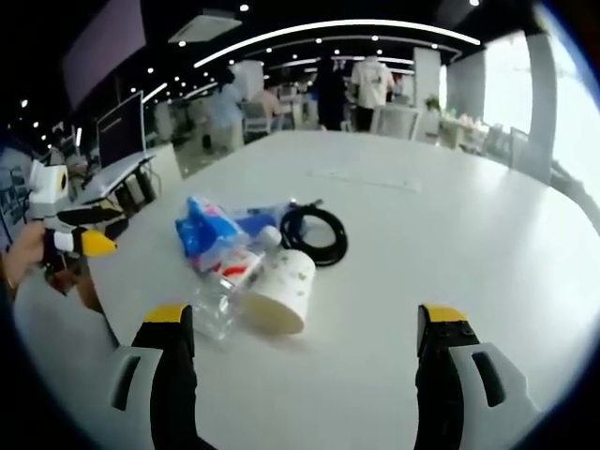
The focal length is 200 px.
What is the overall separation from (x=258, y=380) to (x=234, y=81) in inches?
124.84

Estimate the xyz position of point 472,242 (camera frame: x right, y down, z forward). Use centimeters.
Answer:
(30.8, 3.8, 26.7)

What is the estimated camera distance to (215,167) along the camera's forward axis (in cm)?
68.6

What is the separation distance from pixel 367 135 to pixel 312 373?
101.6cm

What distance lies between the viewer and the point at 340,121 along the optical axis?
2.283 metres

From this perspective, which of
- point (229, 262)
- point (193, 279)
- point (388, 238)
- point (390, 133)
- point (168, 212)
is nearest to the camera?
point (229, 262)

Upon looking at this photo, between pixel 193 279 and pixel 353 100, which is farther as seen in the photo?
pixel 353 100

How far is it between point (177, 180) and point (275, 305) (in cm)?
210.4

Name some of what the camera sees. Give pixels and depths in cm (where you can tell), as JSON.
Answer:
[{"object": "white table", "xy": [450, 244], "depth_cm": 27.4}, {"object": "monitor", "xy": [122, 122]}]

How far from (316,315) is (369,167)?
18.60 inches

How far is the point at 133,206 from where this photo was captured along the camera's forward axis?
1291 millimetres

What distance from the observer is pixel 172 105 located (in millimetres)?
3476

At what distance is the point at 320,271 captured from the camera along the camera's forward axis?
265mm

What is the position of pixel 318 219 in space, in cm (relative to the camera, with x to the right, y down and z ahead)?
(2.6, -0.3, 36.0)

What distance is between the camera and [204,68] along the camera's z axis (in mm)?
3298

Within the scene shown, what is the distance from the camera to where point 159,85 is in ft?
9.706

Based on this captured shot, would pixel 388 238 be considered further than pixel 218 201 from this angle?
No

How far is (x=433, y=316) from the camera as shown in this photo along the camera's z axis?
0.078m
